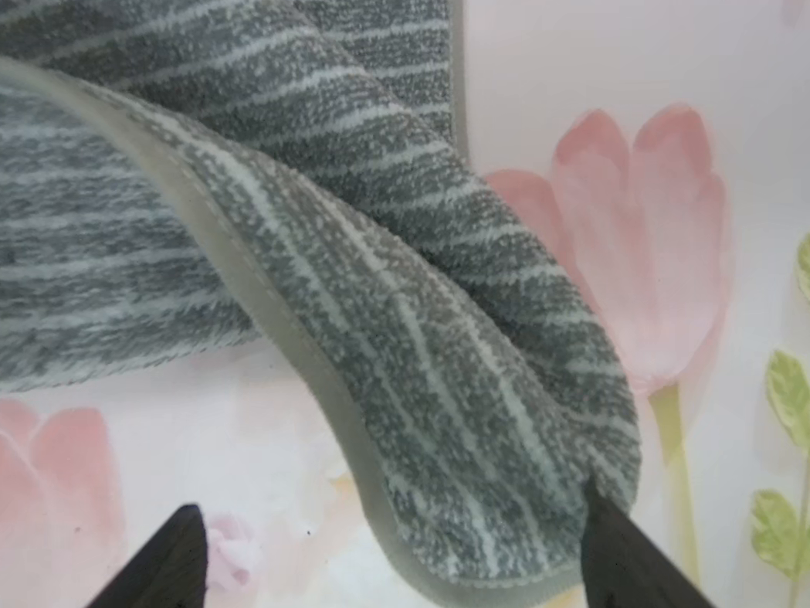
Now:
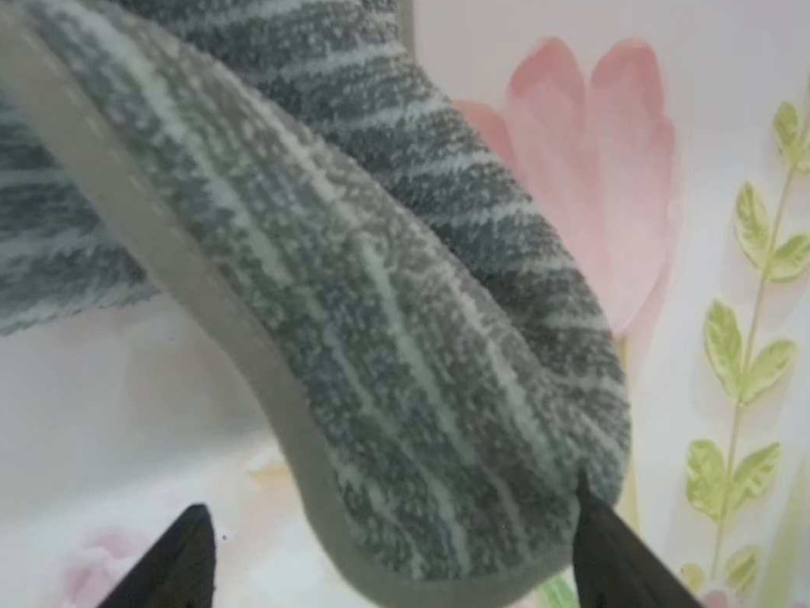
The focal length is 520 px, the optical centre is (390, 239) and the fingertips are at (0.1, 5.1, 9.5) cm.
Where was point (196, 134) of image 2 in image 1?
[285, 226]
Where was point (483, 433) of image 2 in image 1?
[498, 453]
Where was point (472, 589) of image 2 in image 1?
[498, 589]
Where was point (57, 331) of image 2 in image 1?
[190, 363]
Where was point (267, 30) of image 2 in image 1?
[339, 140]
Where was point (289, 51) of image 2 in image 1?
[355, 154]
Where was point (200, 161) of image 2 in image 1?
[287, 245]
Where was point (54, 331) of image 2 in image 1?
[188, 363]
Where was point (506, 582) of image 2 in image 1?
[528, 587]
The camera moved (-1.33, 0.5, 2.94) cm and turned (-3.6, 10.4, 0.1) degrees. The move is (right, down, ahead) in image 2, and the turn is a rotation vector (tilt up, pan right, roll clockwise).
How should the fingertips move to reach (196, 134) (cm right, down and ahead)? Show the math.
Match in image 1: (285, 226)
Lens distortion: small, but non-square pixels can throw off triangulation
Depth by eye: about 8.5 cm
Right of the camera = (x - centre x) * depth / focal length = (196 - 390) * 8.5 / 520 = -3.2 cm
Down from the camera = (y - centre y) * depth / focal length = (134 - 239) * 8.5 / 520 = -1.7 cm
From the fingertips = (right, down, depth) - fingertips = (-3.2, -1.7, 8.5) - (0.1, 5.1, 9.5) = (-3.3, -6.8, -1.0) cm
Between the fingers? no
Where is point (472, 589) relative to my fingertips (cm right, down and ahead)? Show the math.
Match in image 1: (498, 589)
Lens distortion: small
Corrected for the turn = (498, 589) rotated by (3.6, -10.4, -0.1) degrees = (400, 537)
Shift in x = 400 - 472 = -72 px
Pixels from centre = 400 - 390 = 10 px
Depth = (focal length * move right - pixels from centre * move ahead) / shift = (520 * (-1.33) - 10 * 2.94) / (-72) = (-691.6 - 29.4) / (-72) = -721 / (-72) = 10.0 cm
Right of the camera: about 1.6 cm
Down from the camera: about 6.3 cm
From the fingertips = (right, down, depth) - fingertips = (1.6, 6.3, 10.0) - (0.1, 5.1, 9.5) = (1.5, 1.2, 0.5) cm
Between the fingers? maybe
